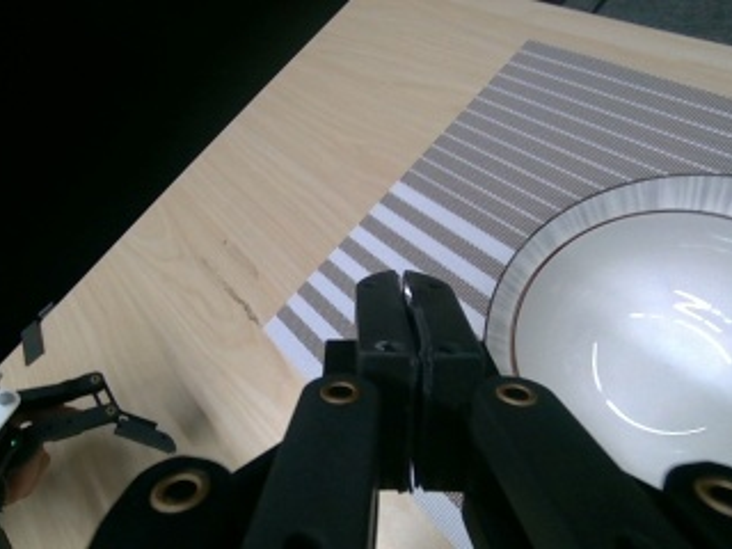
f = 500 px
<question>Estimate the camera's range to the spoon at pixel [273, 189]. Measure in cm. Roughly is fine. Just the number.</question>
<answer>spoon not visible</answer>
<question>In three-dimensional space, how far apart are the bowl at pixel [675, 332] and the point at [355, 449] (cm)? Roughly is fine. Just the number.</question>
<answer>23</answer>
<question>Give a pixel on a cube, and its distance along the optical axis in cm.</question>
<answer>not visible</answer>
